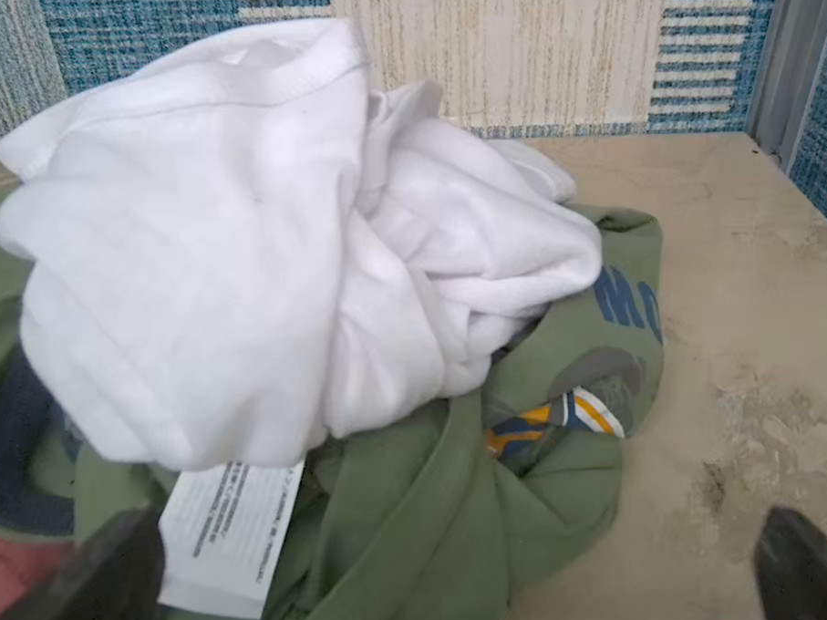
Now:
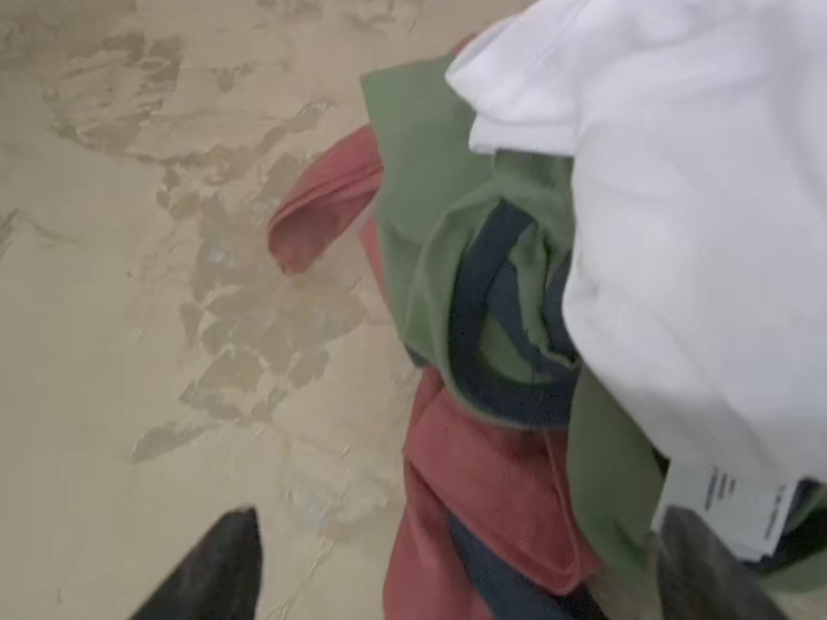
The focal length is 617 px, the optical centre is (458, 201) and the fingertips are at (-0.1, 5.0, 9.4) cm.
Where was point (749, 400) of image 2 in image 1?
[138, 342]
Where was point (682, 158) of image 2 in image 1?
[129, 153]
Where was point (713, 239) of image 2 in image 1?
[135, 209]
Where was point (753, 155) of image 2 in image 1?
[194, 153]
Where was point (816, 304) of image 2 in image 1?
[216, 257]
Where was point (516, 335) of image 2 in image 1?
[70, 439]
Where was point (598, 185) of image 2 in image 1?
[51, 178]
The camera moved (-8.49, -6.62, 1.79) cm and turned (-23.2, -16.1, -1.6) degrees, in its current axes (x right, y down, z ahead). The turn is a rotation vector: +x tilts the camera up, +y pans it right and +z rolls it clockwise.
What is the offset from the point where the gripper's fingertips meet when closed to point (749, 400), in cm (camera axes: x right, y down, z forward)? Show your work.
Match in image 1: (138, 342)
Lens distortion: small
With the camera's turn undone = (138, 342) rotated by (23.2, 16.1, 1.6) degrees = (337, 80)
Disparity in x = 337 − 749 = -412 px
Pixels from centre = 337 − 458 = -121 px
Depth = (focal length × move right − pixels from centre × move ahead) / disparity = (617 × (-8.49) − (-121) × 1.79) / (-412) = (-5238.33 − (-216.59)) / (-412) = -5021.74 / (-412) = 12.2 cm
Right of the camera ≈ 5.8 cm
Down from the camera ≈ 3.7 cm
From the fingertips = (right, down, depth) − fingertips = (5.8, 3.7, 12.2) − (-0.1, 5.0, 9.4) = (5.9, -1.3, 2.8) cm
Between the fingers? no
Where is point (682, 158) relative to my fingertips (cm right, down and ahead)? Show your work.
Match in image 1: (129, 153)
Lens distortion: small
With the camera's turn undone = (129, 153) rotated by (23.2, 16.1, 1.6) degrees = (309, -110)
Disparity in x = 309 − 682 = -373 px
Pixels from centre = 309 − 458 = -149 px
Depth = (focal length × move right − pixels from centre × move ahead) / disparity = (617 × (-8.49) − (-149) × 1.79) / (-373) = (-5238.33 − (-266.71)) / (-373) = -4971.62 / (-373) = 13.3 cm
Right of the camera = (x − centre x) × depth / focal length = (682 − 458) × 13.3 / 617 = 4.8 cm
Down from the camera = (y − centre y) × depth / focal length = (158 − 201) × 13.3 / 617 = -0.9 cm
From the fingertips = (right, down, depth) − fingertips = (4.8, -0.9, 13.3) − (-0.1, 5.0, 9.4) = (4.9, -5.9, 3.9) cm
Between the fingers? no
